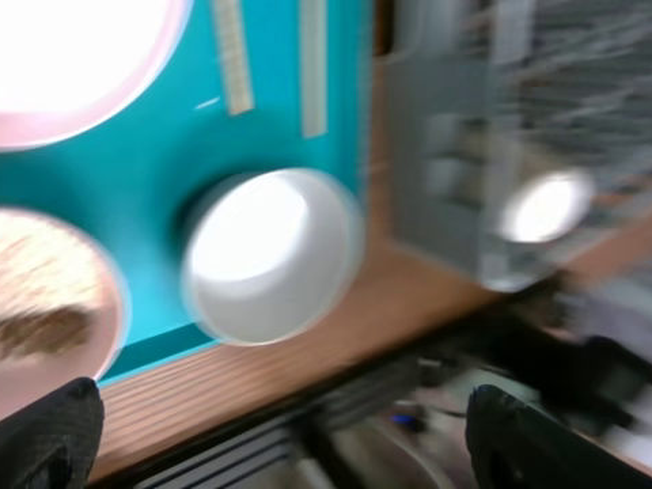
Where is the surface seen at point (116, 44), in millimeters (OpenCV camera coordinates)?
(-108, -103, 218)

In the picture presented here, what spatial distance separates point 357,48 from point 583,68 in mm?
236

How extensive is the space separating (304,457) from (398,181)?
0.861ft

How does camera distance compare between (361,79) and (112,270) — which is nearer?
(112,270)

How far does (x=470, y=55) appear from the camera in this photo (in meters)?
0.26

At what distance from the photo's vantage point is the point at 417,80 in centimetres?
30.0

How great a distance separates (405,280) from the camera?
0.42 meters

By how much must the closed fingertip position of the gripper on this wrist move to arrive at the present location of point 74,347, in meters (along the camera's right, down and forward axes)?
(-0.135, 0.025, 0.146)

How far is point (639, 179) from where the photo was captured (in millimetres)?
437

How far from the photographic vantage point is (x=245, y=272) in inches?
12.47

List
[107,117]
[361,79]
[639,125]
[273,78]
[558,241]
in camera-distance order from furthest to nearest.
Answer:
1. [639,125]
2. [558,241]
3. [361,79]
4. [273,78]
5. [107,117]

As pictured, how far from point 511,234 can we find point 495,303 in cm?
22.6

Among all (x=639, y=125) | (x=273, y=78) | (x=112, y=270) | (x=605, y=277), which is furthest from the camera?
(x=605, y=277)

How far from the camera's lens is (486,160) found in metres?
0.28

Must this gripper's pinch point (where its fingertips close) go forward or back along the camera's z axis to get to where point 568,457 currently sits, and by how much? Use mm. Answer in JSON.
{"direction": "back", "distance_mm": 28}

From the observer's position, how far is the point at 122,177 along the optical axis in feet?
0.81

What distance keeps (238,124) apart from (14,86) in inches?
4.80

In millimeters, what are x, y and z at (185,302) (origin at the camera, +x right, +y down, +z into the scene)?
(-98, 40, 301)

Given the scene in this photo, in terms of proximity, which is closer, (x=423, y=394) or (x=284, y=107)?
(x=284, y=107)

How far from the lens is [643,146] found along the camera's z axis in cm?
46.6

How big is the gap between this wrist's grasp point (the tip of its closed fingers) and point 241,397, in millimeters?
292

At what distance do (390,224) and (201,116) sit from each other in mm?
187

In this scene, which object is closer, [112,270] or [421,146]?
[112,270]

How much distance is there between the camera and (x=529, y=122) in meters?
0.40

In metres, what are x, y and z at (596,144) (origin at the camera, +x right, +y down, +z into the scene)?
(0.257, -0.095, 0.441)

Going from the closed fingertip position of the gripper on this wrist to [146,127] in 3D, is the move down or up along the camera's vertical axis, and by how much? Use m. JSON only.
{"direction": "up", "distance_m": 0.102}

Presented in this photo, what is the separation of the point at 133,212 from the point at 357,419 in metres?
0.30
